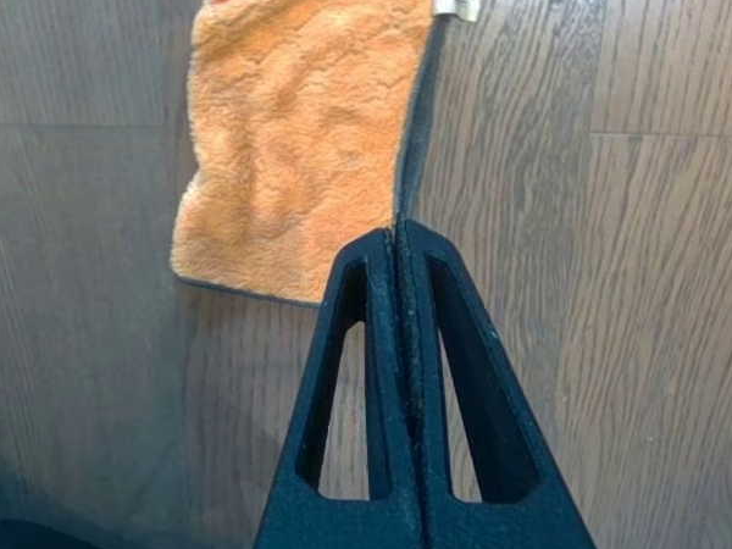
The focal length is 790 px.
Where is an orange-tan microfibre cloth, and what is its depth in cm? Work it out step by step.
Position in the image: (314, 27)
Edges: (190, 67), (429, 115)
Span in pixels = sqrt((429 - 190)^2 + (115 - 67)^2) = 244 px
Actual span ≈ 14.1 cm
Distance = focal length * actual span / span in pixels = 790 * 14.1 / 244 = 45.7 cm
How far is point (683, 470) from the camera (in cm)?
54.6
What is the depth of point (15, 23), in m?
0.452
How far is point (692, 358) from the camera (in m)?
0.514
